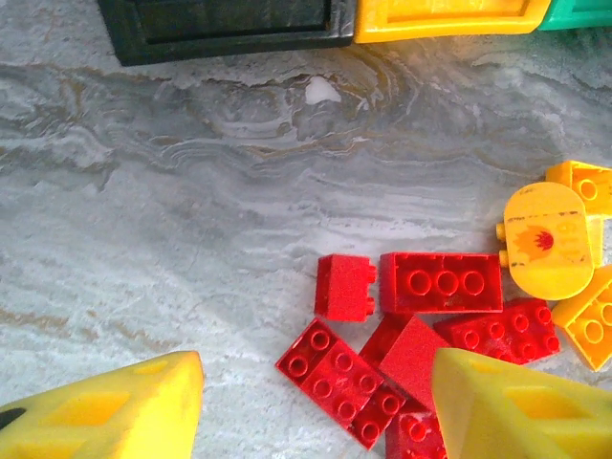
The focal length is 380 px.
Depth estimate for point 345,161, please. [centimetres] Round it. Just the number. 22
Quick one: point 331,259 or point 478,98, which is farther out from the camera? point 478,98
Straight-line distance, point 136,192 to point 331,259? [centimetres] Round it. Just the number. 11
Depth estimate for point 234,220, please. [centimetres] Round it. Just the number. 21
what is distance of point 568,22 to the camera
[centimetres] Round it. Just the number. 23
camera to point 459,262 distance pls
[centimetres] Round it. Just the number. 21
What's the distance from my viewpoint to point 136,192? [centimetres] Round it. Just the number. 20
